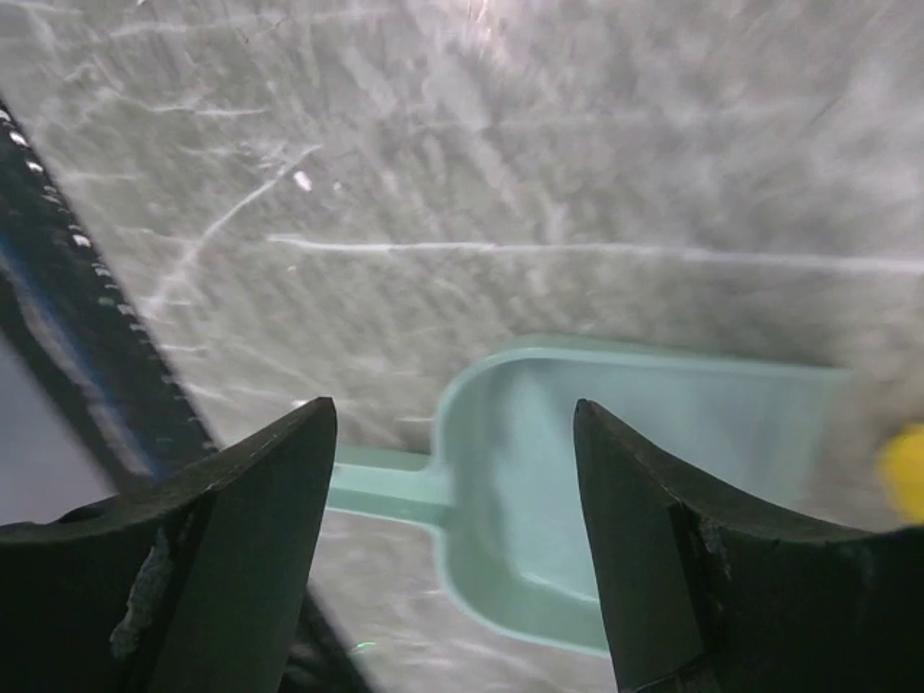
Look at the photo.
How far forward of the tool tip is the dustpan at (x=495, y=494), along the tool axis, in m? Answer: 0.026 m
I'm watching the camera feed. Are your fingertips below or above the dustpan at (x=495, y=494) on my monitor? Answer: above
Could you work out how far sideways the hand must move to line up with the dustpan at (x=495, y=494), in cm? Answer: 1.5 cm right
